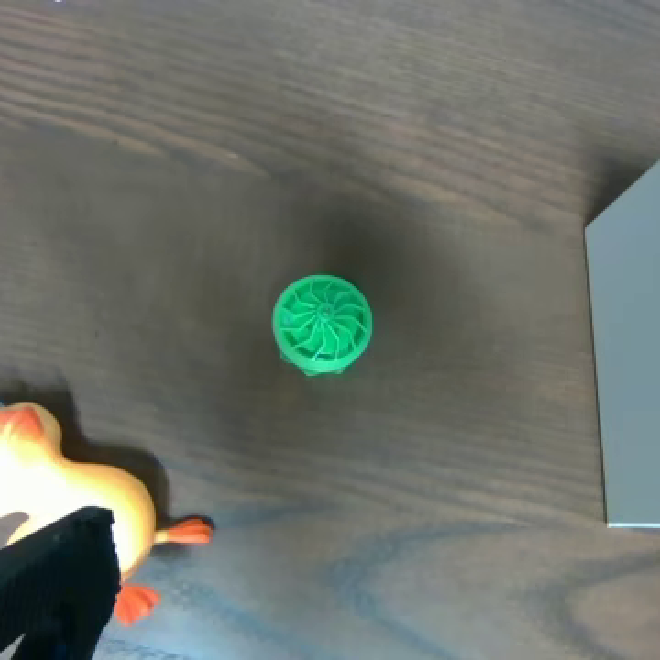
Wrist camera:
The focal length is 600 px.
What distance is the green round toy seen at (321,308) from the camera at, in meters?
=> I'd say 0.306 m.
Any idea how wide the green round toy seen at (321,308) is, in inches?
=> About 2.0 in across.
